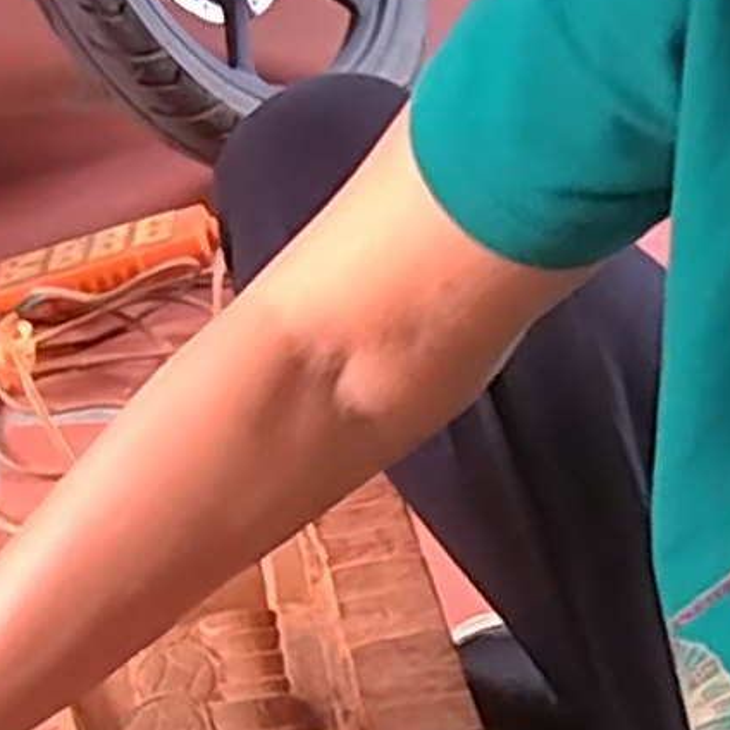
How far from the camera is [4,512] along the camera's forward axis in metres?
0.805

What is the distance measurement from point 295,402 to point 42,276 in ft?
2.080

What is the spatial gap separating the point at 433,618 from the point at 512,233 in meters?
0.230

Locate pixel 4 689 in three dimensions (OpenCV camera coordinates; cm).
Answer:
(-11.5, 10.3, 36.9)

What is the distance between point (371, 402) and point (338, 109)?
0.197 m

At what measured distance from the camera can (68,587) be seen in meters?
0.369

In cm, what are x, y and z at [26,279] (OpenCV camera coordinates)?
(-27.9, -7.0, 94.2)

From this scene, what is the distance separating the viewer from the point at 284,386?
0.365m

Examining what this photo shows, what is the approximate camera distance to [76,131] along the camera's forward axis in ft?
4.026

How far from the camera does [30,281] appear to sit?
3.095 feet

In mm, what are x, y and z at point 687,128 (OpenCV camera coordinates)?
(67, -51, 263)

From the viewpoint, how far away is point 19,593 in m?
0.373

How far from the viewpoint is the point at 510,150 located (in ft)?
0.953

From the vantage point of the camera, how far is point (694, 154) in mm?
266

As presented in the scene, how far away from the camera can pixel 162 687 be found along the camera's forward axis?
47.6 centimetres
